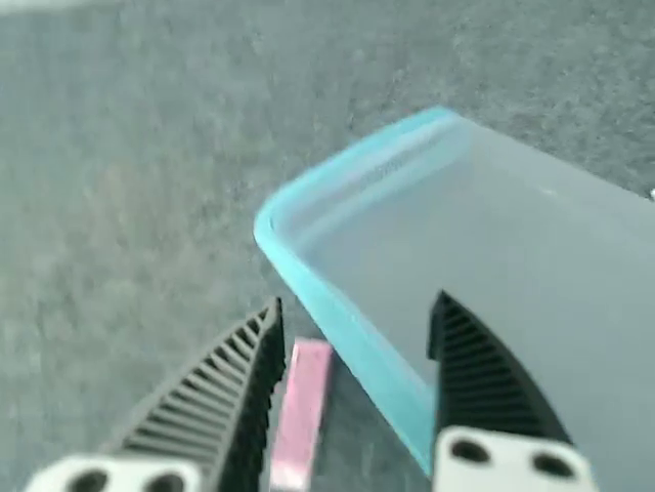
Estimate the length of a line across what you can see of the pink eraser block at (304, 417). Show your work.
Physical span: about 1.7 cm
Endpoints: (281, 413), (322, 421)
Span in the image = sqrt((322 - 281)^2 + (421 - 413)^2) = 42 px
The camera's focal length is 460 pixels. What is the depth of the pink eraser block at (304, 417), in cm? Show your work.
Depth = focal length * physical span / span in the image = 460 * 1.7 / 42 = 18.6 cm
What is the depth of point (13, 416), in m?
0.210
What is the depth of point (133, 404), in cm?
20.7
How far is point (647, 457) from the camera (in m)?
0.180
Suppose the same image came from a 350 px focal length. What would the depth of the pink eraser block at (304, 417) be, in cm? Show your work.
Depth = focal length * physical span / span in the image = 350 * 1.7 / 42 = 14.2 cm
